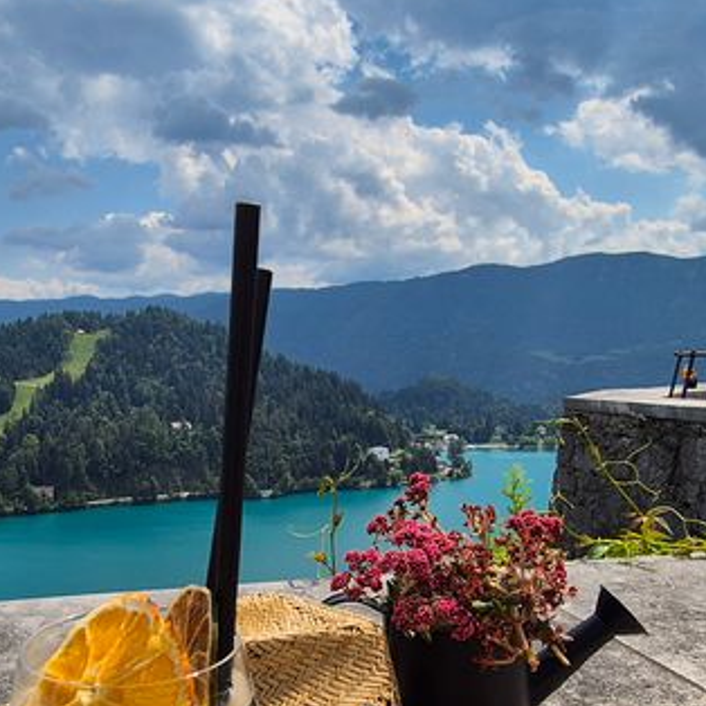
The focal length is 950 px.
**Question:** Determine the physical width of the black drinking straw at pixel (234, 426). Reply in plain English.
**Answer:** Roughly 9 millimeters.

**Question:** From this vantage point, how far off is the black drinking straw at pixel (234, 426)? Reply in plain English.
**Answer:** Roughly 303 millimeters from the viewpoint.

